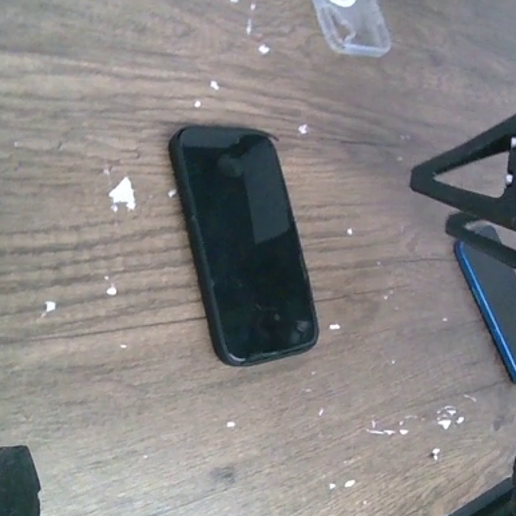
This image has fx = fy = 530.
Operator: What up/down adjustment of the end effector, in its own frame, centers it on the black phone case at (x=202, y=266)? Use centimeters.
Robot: down: 5.0
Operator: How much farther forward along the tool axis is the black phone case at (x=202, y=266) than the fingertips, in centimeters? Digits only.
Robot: 21.5
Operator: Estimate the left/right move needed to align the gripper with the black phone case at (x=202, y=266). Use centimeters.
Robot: left: 4.2
